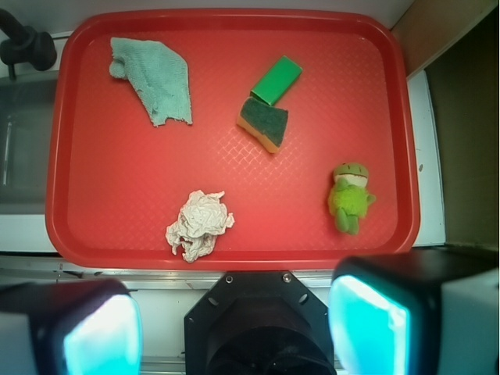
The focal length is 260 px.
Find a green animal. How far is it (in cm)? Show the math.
Pixel: (349, 198)
Opposite edges: (345, 232), (358, 163)
Size in the image = √((358 − 345)² + (232 − 163)²) = 70 px
Physical size ≈ 7.3 cm
Depth = focal length × physical size ÷ size in the image = 260 × 7.3 ÷ 70 = 27.1 cm
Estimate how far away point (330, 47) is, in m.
0.301
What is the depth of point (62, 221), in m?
0.271
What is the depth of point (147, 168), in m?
0.282
